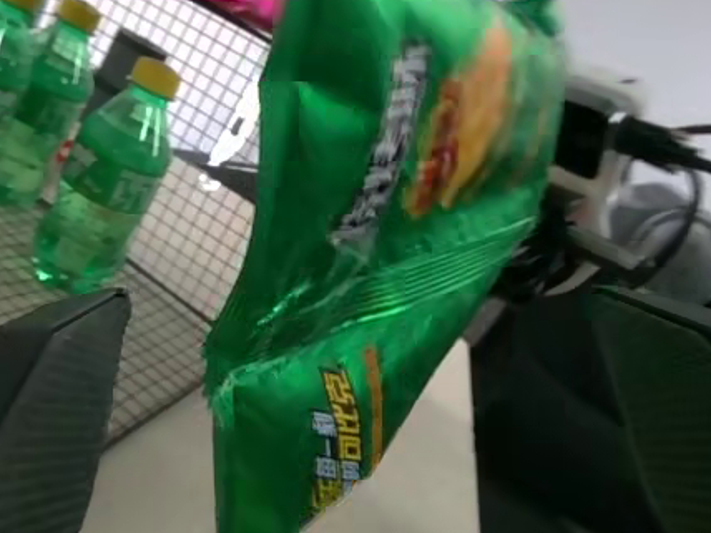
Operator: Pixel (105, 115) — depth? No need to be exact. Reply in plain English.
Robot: About 38 cm.
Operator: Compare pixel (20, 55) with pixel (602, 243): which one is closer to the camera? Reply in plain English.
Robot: The closer one is pixel (602, 243).
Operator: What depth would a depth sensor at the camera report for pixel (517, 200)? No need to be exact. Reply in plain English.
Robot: Close to 18 cm.
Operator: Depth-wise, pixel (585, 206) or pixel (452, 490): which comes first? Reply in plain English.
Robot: Pixel (585, 206) is closest.
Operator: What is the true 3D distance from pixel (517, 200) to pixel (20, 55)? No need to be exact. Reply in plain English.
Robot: It comes to 33 cm.
